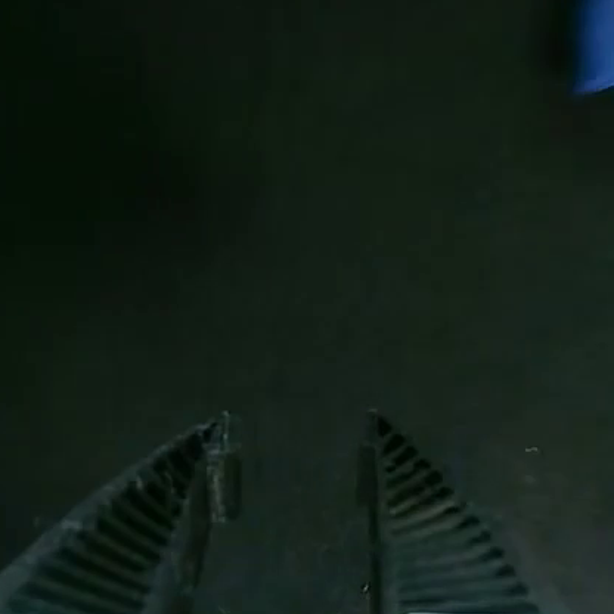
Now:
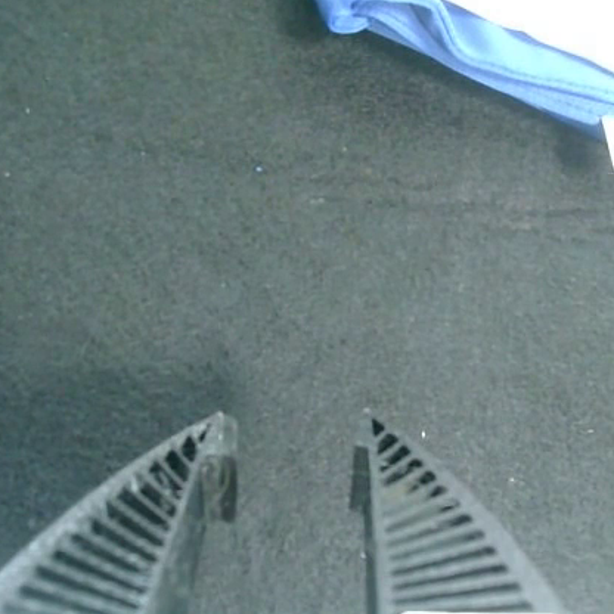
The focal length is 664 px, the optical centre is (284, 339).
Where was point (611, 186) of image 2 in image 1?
out of view
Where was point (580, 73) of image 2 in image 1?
out of view
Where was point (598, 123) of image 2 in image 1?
out of view
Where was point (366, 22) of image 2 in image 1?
out of view
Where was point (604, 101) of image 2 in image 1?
out of view
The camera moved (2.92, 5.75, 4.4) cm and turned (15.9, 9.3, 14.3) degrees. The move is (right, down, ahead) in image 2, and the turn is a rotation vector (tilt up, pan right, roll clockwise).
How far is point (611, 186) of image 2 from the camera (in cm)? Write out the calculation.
Same point in image 1: out of view, so can't triangulate
Depth ~ 21.7 cm
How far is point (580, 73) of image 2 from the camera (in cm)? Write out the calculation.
Same point in image 1: out of view, so can't triangulate
Depth ~ 19.7 cm
